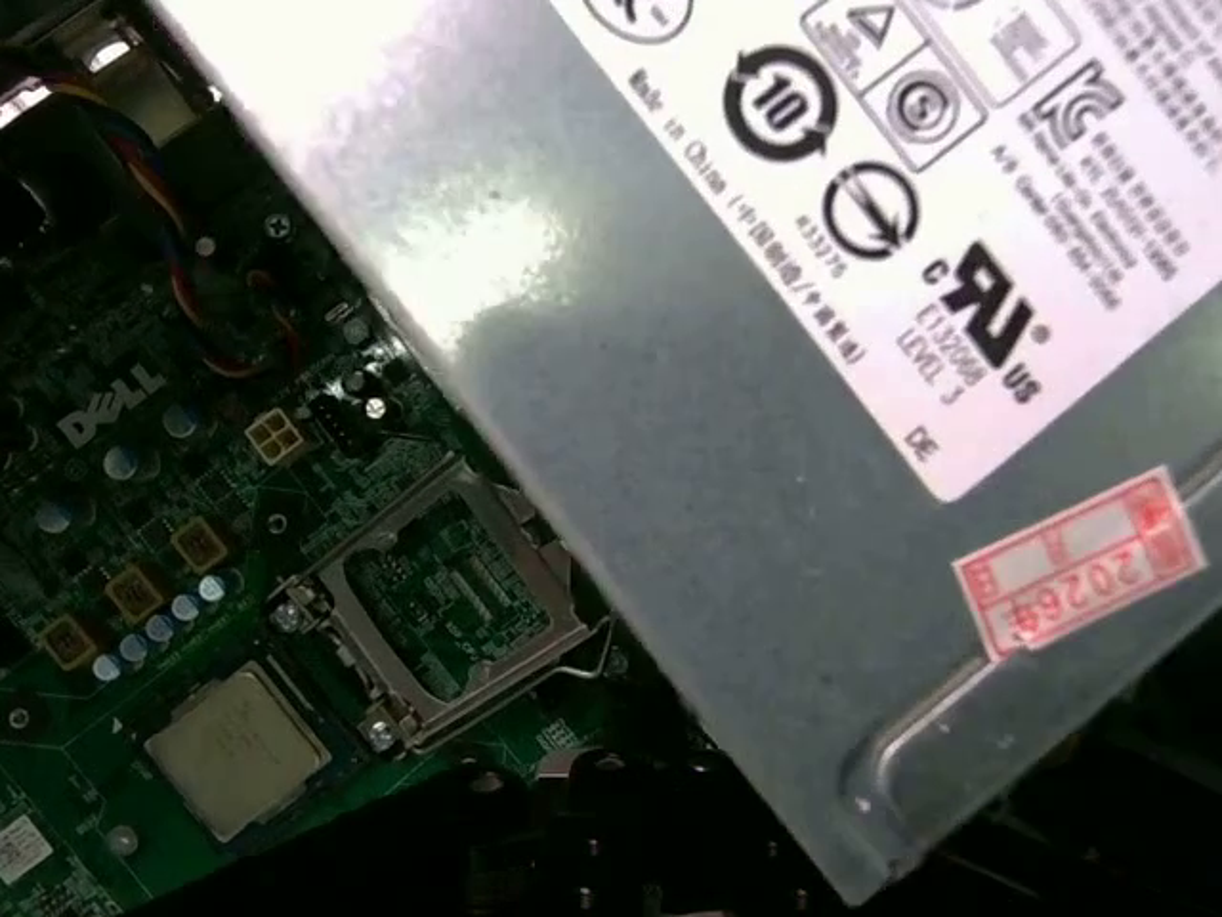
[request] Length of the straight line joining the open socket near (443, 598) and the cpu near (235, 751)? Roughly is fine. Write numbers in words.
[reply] Six centimetres
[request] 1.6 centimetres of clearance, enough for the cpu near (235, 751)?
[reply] No
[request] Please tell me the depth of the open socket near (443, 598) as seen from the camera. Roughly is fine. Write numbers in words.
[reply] Eighteen centimetres
